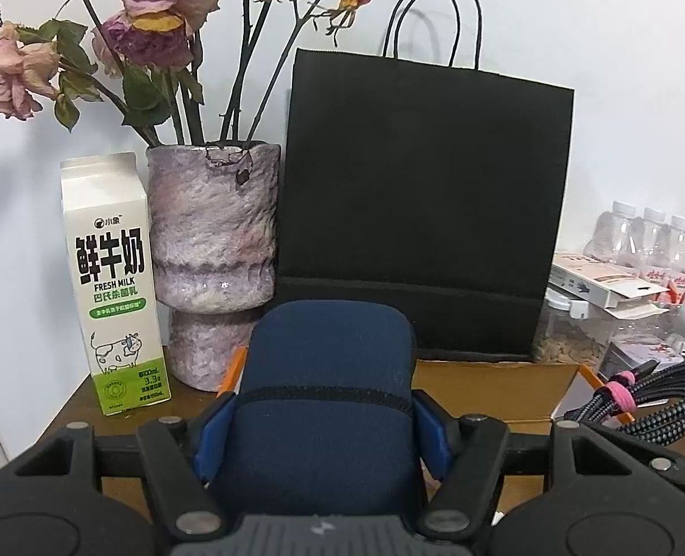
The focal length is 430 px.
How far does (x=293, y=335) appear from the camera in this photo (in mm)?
158

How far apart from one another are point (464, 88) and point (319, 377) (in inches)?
11.52

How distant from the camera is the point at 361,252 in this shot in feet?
1.209

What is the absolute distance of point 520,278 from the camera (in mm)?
370

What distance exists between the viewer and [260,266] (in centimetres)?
37.3

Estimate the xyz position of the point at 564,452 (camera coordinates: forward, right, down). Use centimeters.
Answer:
(7.8, 4.9, 3.8)

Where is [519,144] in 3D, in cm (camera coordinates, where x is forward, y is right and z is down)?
(33.3, 15.4, -11.6)

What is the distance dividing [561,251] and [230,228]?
0.399m

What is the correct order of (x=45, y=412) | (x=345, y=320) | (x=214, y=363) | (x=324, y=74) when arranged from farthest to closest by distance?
(x=45, y=412)
(x=214, y=363)
(x=324, y=74)
(x=345, y=320)

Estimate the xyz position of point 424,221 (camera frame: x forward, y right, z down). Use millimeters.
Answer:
(361, 70, -49)

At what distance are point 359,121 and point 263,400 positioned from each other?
270 millimetres

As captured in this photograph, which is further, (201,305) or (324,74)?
(201,305)

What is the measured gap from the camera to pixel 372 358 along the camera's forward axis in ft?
0.485

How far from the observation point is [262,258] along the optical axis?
0.371 metres

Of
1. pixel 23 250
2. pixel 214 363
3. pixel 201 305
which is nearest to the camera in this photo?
pixel 201 305

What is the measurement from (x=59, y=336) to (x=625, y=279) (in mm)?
715

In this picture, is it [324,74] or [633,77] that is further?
[633,77]

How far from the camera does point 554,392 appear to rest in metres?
0.373

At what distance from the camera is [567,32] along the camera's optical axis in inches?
15.65

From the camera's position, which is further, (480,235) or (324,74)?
(480,235)

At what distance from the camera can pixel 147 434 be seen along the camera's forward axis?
0.087 metres

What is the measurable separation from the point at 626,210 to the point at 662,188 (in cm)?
11.0

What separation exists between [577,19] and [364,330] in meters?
0.498
